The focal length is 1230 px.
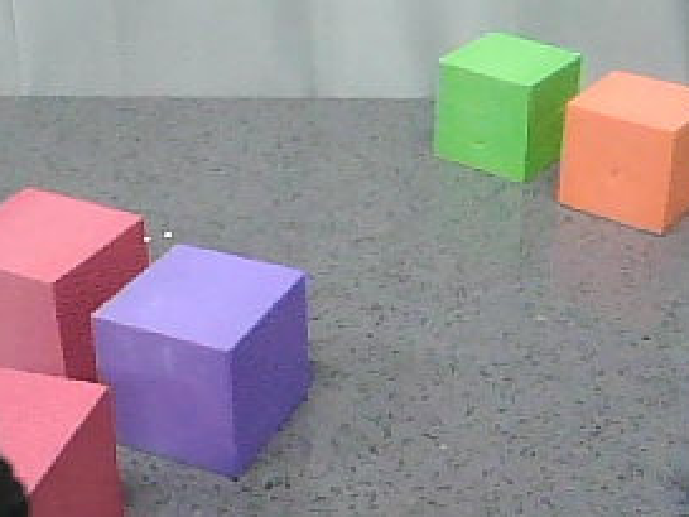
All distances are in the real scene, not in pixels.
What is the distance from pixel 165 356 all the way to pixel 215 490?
0.183 ft

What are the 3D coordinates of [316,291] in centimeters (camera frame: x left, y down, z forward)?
(1.3, 1.6, 60.0)

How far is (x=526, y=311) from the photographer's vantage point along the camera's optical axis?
580mm

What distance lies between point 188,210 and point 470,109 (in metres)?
0.166

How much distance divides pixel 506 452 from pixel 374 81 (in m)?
0.365

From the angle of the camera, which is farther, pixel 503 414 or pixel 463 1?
pixel 463 1

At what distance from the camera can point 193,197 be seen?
68.6 cm

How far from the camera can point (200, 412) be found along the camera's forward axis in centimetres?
47.4

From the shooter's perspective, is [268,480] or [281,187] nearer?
[268,480]

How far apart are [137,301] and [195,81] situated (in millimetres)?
347

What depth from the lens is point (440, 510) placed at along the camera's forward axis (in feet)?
1.524

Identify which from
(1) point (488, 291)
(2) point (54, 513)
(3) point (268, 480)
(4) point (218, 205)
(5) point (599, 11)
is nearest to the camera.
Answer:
(2) point (54, 513)

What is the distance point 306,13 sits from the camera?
2.554ft

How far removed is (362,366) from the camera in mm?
544

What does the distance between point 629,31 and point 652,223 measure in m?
0.185

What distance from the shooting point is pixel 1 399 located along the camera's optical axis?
42.9cm

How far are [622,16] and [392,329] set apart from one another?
0.310 m

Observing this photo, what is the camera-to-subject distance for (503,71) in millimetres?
678

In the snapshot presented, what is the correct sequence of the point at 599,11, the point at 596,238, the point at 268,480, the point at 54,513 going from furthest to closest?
the point at 599,11 → the point at 596,238 → the point at 268,480 → the point at 54,513

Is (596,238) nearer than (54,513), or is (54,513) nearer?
(54,513)

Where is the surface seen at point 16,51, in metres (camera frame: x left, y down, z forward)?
(0.206, -0.131, 0.800)

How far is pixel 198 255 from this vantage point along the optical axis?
20.07 inches

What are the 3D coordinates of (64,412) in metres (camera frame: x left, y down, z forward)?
(0.093, 0.051, 0.424)
